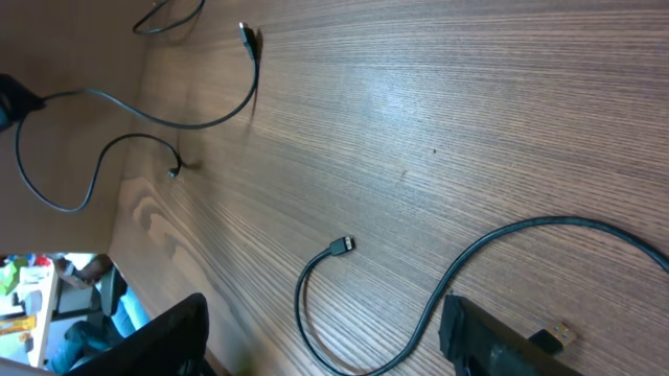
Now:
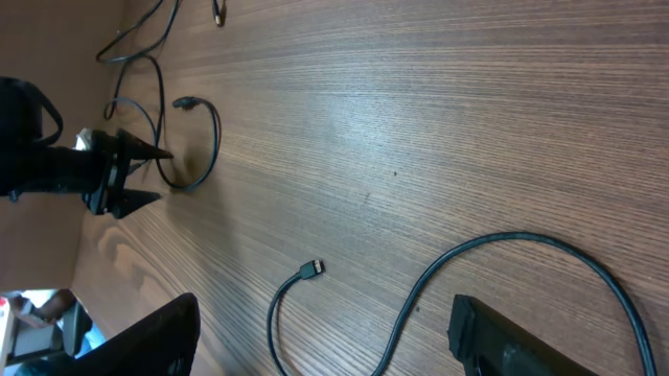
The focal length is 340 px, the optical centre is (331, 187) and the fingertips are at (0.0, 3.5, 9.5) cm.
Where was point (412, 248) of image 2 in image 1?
[449, 228]
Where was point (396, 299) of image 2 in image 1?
[429, 280]
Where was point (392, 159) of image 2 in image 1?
[432, 135]
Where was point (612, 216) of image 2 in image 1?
out of view
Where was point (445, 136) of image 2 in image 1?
[492, 112]
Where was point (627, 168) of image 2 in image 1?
out of view
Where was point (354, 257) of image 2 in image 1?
[386, 235]
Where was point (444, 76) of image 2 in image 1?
[495, 48]
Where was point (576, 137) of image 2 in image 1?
[645, 115]
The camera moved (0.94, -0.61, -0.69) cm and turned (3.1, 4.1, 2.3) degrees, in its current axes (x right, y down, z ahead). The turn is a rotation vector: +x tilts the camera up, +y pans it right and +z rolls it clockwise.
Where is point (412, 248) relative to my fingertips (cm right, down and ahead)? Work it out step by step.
In image 1: (449, 228)
Lens distortion: small
Corrected for the turn = (449, 228) rotated by (-3.1, -4.1, -2.3) degrees = (425, 241)
Disparity in x = 425 - 412 = 13 px
Pixels from centre = 425 - 331 = 94 px
Depth = (focal length * move right - pixels from centre * move ahead) / disparity = (340 * 0.94 - 94 * (-0.69)) / 13 = (319.6 - (-64.86)) / 13 = 384.46 / 13 = 29.6 cm
Right of the camera = (x - centre x) * depth / focal length = (412 - 331) * 29.6 / 340 = 7.1 cm
Down from the camera = (y - centre y) * depth / focal length = (248 - 187) * 29.6 / 340 = 5.3 cm
Offset = (right, down, depth) - fingertips = (7.1, 5.3, 29.6) - (0.0, 3.5, 9.5) = (7.1, 1.8, 20.1) cm
Between the fingers? no
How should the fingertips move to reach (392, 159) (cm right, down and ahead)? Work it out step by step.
In image 1: (432, 135)
Lens distortion: small
Corrected for the turn = (432, 135) rotated by (-3.1, -4.1, -2.3) degrees = (404, 151)
Disparity in x = 404 - 392 = 12 px
Pixels from centre = 404 - 331 = 73 px
Depth = (focal length * move right - pixels from centre * move ahead) / disparity = (340 * 0.94 - 73 * (-0.69)) / 12 = (319.6 - (-50.37)) / 12 = 369.97 / 12 = 30.8 cm
Right of the camera = (x - centre x) * depth / focal length = (392 - 331) * 30.8 / 340 = 5.5 cm
Down from the camera = (y - centre y) * depth / focal length = (159 - 187) * 30.8 / 340 = -2.5 cm
Offset = (right, down, depth) - fingertips = (5.5, -2.5, 30.8) - (0.0, 3.5, 9.5) = (5.5, -6.0, 21.3) cm
Between the fingers? no
